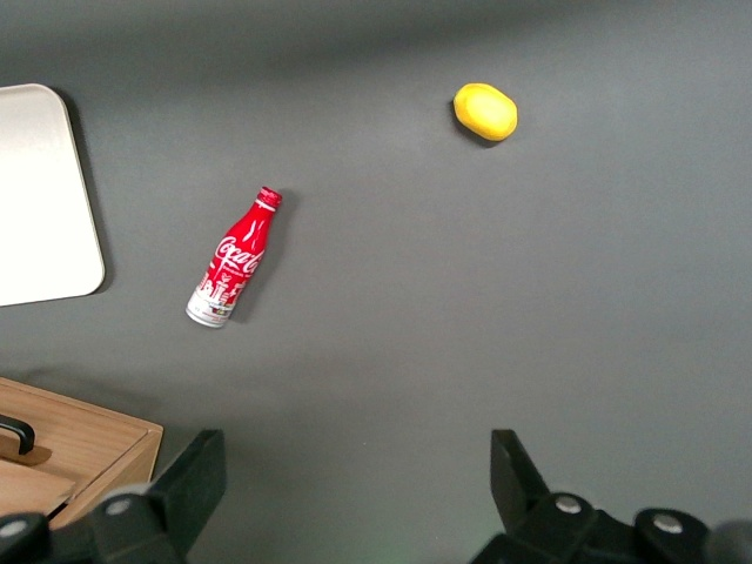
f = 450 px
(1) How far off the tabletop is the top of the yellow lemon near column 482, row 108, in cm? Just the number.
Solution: 3.7
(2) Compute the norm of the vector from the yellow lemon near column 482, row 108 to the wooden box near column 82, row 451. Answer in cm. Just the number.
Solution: 63.6
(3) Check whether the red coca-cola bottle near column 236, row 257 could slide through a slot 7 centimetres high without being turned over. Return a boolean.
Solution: true
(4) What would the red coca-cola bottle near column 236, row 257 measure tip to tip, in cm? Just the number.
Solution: 19.1
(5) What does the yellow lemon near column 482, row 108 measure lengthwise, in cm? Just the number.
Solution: 8.3
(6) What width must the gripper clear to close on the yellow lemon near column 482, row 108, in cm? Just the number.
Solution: 5.6
